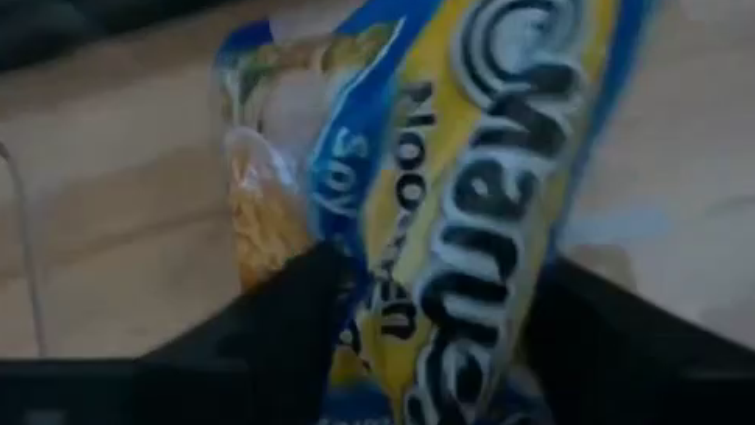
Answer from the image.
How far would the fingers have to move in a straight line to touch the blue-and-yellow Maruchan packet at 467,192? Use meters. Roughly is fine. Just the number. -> 0.04
